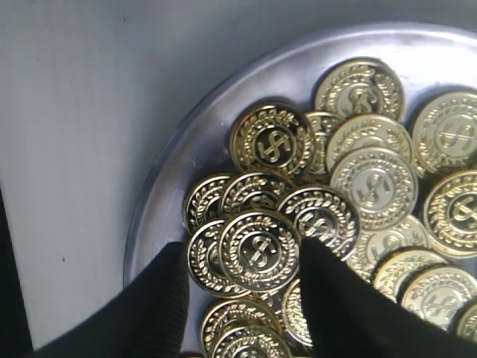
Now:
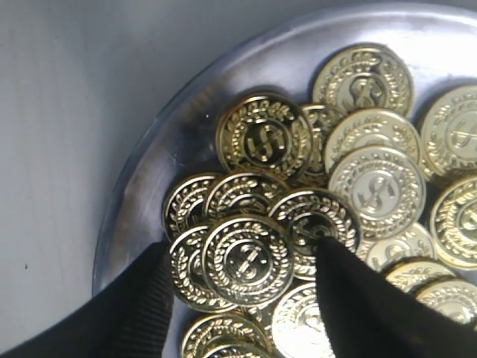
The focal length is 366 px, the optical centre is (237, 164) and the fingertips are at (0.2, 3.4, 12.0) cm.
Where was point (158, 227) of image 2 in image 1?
[180, 222]
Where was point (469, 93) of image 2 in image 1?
[454, 99]
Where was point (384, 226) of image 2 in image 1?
[381, 218]
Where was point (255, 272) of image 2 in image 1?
[266, 261]
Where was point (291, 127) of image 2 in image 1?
[296, 131]
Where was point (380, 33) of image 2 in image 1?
[373, 48]
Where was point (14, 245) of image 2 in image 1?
[53, 240]
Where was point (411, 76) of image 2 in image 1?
[402, 85]
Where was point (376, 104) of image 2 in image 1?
[371, 110]
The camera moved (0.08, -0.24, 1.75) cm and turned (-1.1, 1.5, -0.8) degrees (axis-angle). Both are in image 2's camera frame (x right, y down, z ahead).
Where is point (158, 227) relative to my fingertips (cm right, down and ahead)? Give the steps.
Same point in image 1: (180, 222)
Lens distortion: small
Corrected for the turn = (180, 222) rotated by (1.1, -1.5, 0.8) degrees = (170, 214)
Disparity in y = 214 - 227 = -13 px
Pixels from centre = 214 - 164 = 50 px
Depth = (focal length * move down - pixels from centre * move ahead) / disparity = (366 * (-0.24) - 50 * 1.75) / (-13) = (-87.84 - 87.5) / (-13) = -175.34 / (-13) = 13.5 cm
Right of the camera = (x - centre x) * depth / focal length = (158 - 237) * 13.5 / 366 = -2.9 cm
Down from the camera = (y - centre y) * depth / focal length = (227 - 164) * 13.5 / 366 = 2.3 cm
Offset = (right, down, depth) - fingertips = (-2.9, 2.3, 13.5) - (0.2, 3.4, 12.0) = (-3.1, -1.1, 1.5) cm
Would closing now pinch that exact spot? no
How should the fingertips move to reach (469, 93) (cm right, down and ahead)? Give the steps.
Same point in image 1: (454, 99)
Lens distortion: small
Corrected for the turn = (454, 99) rotated by (1.1, -1.5, 0.8) degrees = (443, 96)
Disparity in x = 443 - 469 = -26 px
Pixels from centre = 443 - 237 = 206 px
Depth = (focal length * move right - pixels from centre * move ahead) / disparity = (366 * 0.08 - 206 * 1.75) / (-26) = (29.28 - 360.5) / (-26) = -331.22 / (-26) = 12.7 cm
Right of the camera ≈ 7.9 cm
Down from the camera ≈ -2.4 cm
Offset = (right, down, depth) - fingertips = (7.9, -2.4, 12.7) - (0.2, 3.4, 12.0) = (7.7, -5.8, 0.7) cm
Would closing now pinch that exact spot? no
